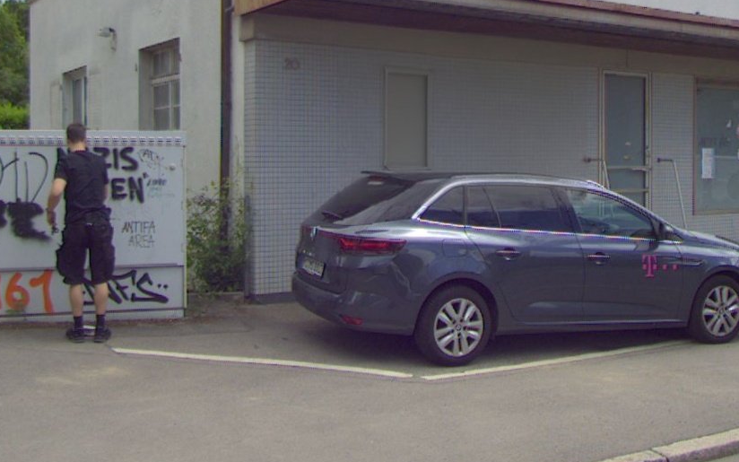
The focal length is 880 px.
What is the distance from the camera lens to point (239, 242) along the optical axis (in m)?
8.98

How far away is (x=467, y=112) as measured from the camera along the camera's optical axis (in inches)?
411

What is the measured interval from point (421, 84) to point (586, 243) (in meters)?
3.27

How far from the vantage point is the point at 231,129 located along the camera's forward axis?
30.3 feet

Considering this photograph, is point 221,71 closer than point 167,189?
No

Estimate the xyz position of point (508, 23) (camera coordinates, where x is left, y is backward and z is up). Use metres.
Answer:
(-1.53, -9.66, 2.20)

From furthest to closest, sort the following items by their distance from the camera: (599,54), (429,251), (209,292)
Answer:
(599,54)
(209,292)
(429,251)

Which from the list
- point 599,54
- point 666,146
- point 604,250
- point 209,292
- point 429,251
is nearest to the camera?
point 429,251

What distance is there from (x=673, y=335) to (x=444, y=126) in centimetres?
345

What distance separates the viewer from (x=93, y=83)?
1304cm

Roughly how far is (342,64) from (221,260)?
2392 millimetres

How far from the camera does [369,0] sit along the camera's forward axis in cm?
825

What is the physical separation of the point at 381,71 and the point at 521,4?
65.6 inches

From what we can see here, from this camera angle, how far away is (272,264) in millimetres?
9099

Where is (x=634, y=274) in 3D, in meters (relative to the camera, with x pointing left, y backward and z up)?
(-2.29, -7.75, -0.35)

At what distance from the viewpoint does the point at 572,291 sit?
7.47 m

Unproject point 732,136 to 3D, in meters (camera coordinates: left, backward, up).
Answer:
(-5.45, -13.39, 1.37)

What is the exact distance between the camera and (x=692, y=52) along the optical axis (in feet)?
41.1

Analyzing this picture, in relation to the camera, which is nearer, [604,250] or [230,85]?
[604,250]

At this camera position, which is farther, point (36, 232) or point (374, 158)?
point (374, 158)

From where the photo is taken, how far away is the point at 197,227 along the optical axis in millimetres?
8931

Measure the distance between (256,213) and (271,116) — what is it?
98 cm

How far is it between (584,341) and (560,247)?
1.15 m
